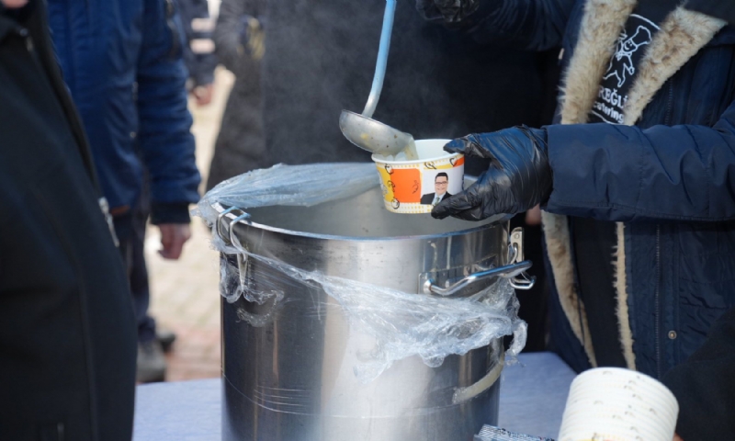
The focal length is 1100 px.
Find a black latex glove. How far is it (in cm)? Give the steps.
Pixel: (502, 175)
Opposite edges: (436, 218), (546, 142)
Size in pixels = √((546 - 436)² + (218 - 142)²) = 134 px
True size ≈ 15.9 cm
Distance from the camera = focal length × true size / size in pixels = 1100 × 15.9 / 134 = 130.5 cm
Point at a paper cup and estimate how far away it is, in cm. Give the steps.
Pixel: (421, 177)
Opposite edges: (383, 192), (464, 161)
Size in pixels = √((464 - 383)² + (192 - 161)²) = 87 px
True size ≈ 10.6 cm
Distance from the camera = focal length × true size / size in pixels = 1100 × 10.6 / 87 = 134.0 cm
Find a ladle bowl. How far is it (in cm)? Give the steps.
Pixel: (373, 134)
Opposite edges: (339, 121), (407, 146)
Size in pixels = √((407 - 339)² + (146 - 121)²) = 72 px
True size ≈ 9.2 cm
Distance from the camera = focal length × true size / size in pixels = 1100 × 9.2 / 72 = 140.6 cm
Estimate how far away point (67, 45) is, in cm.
191.1
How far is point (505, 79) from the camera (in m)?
1.914
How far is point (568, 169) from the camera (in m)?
1.319
